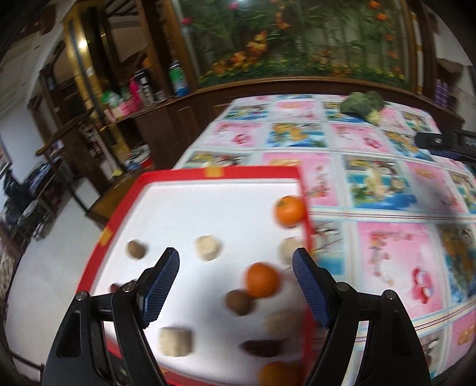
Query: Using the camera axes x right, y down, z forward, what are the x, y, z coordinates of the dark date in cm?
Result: [2.1, 11.6, 11.0]
